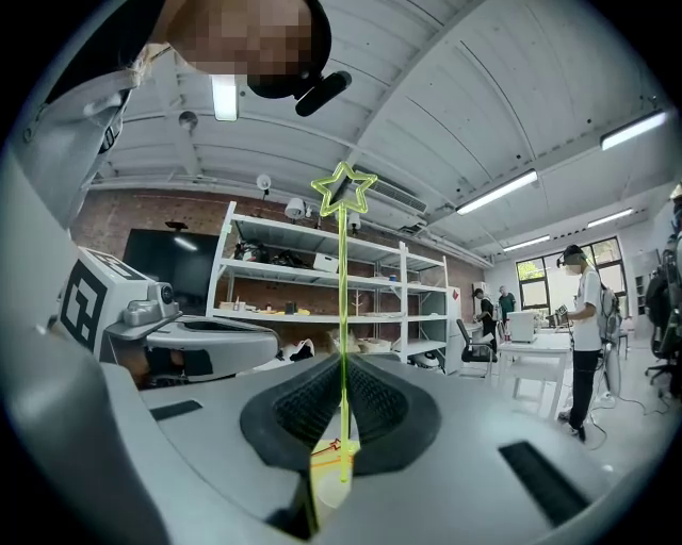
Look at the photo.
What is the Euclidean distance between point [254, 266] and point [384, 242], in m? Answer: 2.31 m.
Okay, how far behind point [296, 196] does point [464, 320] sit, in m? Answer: 1.65 m.
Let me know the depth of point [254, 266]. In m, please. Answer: 1.35 m.
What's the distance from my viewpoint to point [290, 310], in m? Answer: 1.56 m.
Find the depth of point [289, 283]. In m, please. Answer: 2.12 m.
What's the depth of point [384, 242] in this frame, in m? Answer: 2.95 m.
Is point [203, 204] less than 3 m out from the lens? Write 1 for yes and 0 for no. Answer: 1
